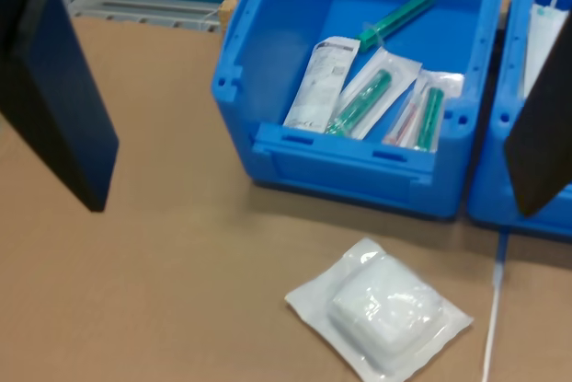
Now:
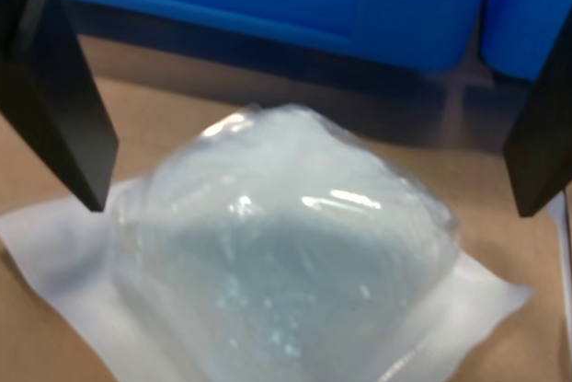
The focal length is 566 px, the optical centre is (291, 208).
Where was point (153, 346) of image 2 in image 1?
[346, 342]
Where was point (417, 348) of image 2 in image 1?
[430, 342]
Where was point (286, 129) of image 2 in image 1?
[383, 268]
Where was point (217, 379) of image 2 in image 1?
[368, 353]
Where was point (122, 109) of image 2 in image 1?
[313, 237]
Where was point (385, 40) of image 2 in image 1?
[423, 208]
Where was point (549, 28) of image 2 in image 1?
[490, 208]
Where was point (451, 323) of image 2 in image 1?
[442, 333]
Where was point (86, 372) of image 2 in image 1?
[325, 349]
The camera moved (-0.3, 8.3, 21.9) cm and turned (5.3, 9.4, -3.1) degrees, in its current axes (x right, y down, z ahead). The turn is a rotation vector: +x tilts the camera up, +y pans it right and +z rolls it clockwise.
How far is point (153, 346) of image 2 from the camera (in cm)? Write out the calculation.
In image 1: (346, 342)
Lens distortion: small
With the camera's turn undone = (346, 342) rotated by (-5.3, -9.4, 3.1) degrees = (244, 399)
Disparity in x = 244 - 153 = 91 px
Pixels from centre = 244 - 291 = -47 px
Depth = (focal length × move right - pixels from centre × move ahead) / disparity = (566 × (-0.3) - (-47) × 21.9) / 91 = (-169.8 - (-1029.3)) / 91 = 859.5 / 91 = 9.4 cm
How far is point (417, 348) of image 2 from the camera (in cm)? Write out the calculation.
In image 1: (430, 342)
Lens distortion: small
With the camera's turn undone = (430, 342) rotated by (-5.3, -9.4, 3.1) degrees = (328, 399)
Disparity in x = 328 - 417 = -89 px
Pixels from centre = 328 - 291 = 37 px
Depth = (focal length × move right - pixels from centre × move ahead) / disparity = (566 × (-0.3) - 37 × 21.9) / (-89) = (-169.8 - 810.3) / (-89) = -980.1 / (-89) = 11.0 cm
